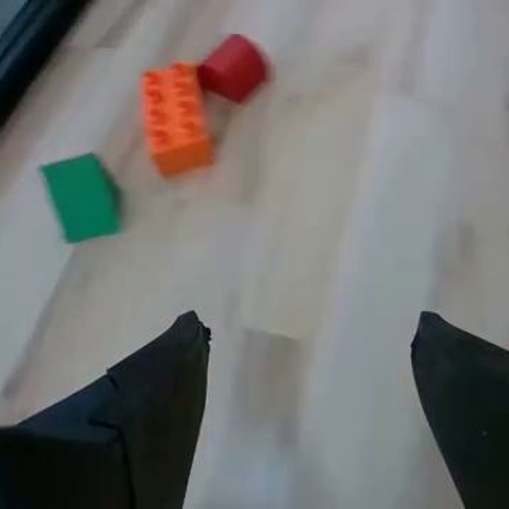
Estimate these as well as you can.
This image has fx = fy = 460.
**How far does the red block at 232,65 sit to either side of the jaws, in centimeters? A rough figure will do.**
left 3

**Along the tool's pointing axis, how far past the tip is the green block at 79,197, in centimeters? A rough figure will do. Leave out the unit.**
13

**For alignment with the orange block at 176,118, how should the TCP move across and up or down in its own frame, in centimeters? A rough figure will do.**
left 6 and up 4

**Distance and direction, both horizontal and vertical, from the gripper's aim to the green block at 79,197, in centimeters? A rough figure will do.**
left 10 and up 1

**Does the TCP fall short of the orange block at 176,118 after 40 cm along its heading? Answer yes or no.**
No.

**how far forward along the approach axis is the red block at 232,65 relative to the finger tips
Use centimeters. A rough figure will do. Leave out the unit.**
18

